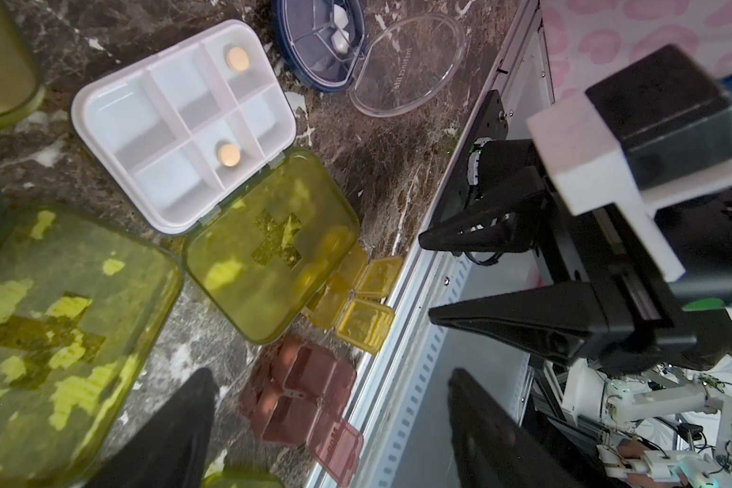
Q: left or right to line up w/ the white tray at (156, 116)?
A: Left!
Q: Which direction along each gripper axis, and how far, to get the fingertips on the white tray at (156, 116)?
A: 7.5 centimetres to the left, 5.8 centimetres up, 7.6 centimetres forward
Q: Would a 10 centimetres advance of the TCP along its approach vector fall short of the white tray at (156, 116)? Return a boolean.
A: False
